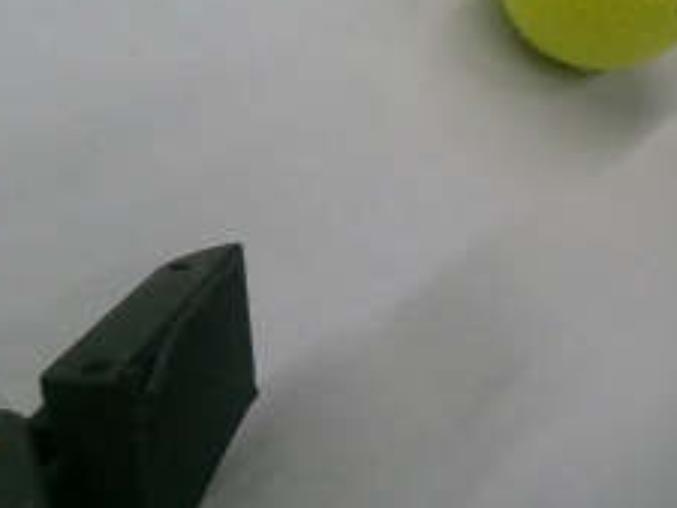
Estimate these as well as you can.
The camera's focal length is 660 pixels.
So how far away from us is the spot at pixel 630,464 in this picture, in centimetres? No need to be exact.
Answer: 13 cm
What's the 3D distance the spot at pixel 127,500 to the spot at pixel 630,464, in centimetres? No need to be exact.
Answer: 11 cm
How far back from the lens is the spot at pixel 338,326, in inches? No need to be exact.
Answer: 5 in
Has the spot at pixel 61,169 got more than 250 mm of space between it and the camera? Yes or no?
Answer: no
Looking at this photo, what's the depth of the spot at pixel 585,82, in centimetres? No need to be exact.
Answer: 19 cm
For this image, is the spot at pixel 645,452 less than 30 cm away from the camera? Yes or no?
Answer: yes
